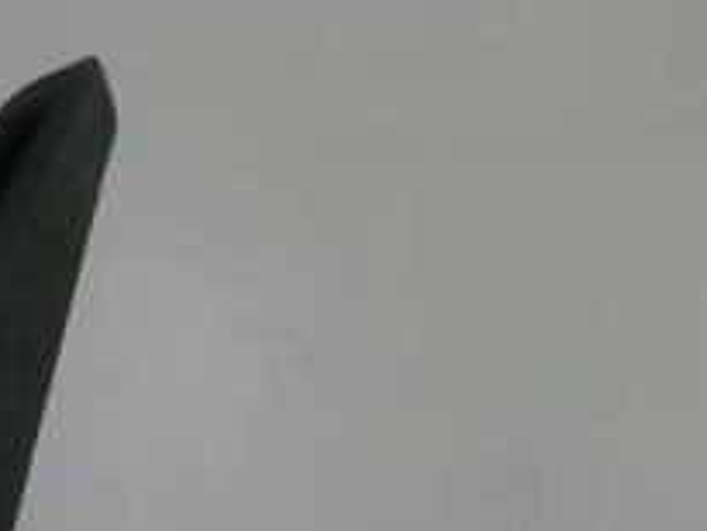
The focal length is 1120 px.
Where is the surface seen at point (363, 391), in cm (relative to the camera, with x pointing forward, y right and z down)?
(27.1, 0.3, 2.9)

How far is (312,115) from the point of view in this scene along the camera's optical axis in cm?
33.6

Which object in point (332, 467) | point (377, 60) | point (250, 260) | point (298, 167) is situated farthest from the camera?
point (377, 60)

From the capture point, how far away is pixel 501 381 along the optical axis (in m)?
0.269

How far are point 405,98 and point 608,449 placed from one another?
132mm

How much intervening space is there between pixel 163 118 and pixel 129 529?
133 mm

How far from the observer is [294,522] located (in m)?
0.251

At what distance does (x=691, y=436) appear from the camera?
256 millimetres

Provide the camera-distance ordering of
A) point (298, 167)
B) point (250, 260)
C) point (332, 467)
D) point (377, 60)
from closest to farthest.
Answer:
1. point (332, 467)
2. point (250, 260)
3. point (298, 167)
4. point (377, 60)

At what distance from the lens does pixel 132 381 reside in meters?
0.279

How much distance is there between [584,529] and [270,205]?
125mm

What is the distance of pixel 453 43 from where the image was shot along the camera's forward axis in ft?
1.163

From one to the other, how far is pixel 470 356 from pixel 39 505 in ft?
0.338

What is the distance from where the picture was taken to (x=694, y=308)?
27.8cm

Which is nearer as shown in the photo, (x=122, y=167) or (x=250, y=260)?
(x=250, y=260)

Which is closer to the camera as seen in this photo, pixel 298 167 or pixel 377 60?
pixel 298 167

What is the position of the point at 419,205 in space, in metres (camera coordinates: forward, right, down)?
(0.309, 0.019, -0.017)

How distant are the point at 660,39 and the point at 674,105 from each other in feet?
0.108

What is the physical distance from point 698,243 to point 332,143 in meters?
0.108

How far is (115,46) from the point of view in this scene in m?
0.365

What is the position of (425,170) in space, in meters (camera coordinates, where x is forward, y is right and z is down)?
(0.317, 0.021, -0.027)

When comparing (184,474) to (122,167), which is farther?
(122,167)

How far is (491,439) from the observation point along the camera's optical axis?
0.260 meters
